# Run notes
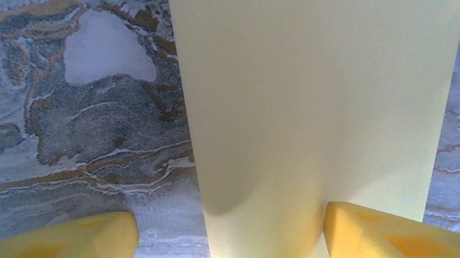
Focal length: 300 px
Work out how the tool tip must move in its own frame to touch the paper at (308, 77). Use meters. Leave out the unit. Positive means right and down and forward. 0.024, -0.043, 0.012
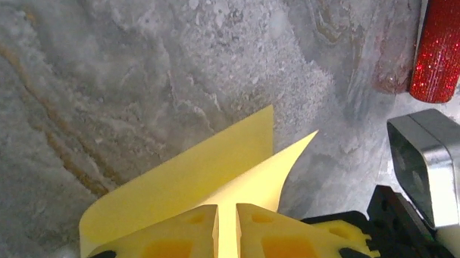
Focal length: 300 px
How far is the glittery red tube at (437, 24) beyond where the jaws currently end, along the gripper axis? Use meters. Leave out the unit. 0.208
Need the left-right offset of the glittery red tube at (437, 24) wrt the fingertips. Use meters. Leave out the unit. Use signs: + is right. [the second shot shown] 0.194
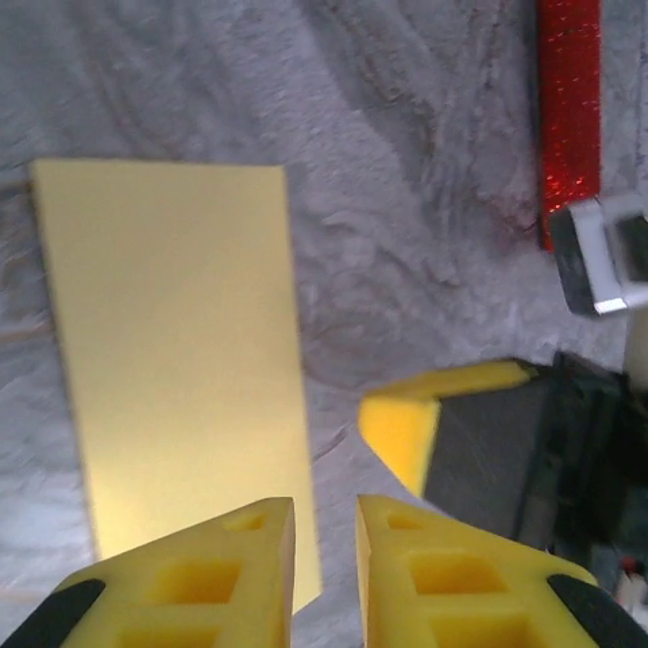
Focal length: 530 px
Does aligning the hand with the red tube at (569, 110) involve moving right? yes
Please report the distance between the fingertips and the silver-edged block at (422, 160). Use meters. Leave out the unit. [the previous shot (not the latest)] 0.090
